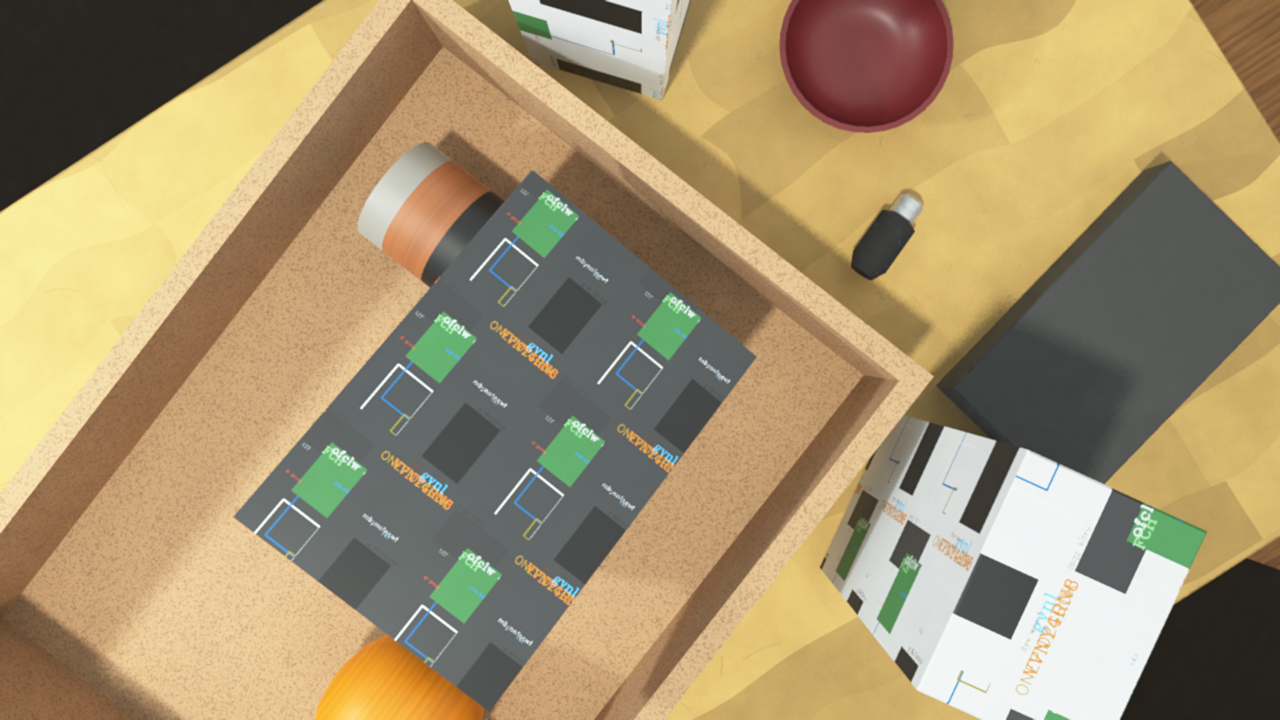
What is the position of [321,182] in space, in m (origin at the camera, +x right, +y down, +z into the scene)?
(-0.160, -0.089, 0.499)

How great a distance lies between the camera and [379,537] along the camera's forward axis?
0.399m

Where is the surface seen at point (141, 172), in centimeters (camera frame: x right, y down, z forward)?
(-26.1, -9.8, 52.1)

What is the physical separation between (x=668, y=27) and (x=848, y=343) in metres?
0.162

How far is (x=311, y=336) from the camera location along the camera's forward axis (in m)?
0.520

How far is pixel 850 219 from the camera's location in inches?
20.56

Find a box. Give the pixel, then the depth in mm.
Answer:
(1118,328), 495 mm

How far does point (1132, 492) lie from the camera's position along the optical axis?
52.5 cm

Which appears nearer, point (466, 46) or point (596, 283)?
point (596, 283)

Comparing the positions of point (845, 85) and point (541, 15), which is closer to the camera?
point (541, 15)

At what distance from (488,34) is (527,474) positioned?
19.7cm

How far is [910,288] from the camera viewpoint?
523 mm

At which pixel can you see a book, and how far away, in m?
[500, 441], 0.413 m

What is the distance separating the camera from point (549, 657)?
0.524 m

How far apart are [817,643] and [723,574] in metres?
0.077

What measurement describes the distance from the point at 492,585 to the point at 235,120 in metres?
0.289

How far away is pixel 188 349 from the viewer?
0.496 meters

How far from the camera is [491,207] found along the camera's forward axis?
47.2 centimetres

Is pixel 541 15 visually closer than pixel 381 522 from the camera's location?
No
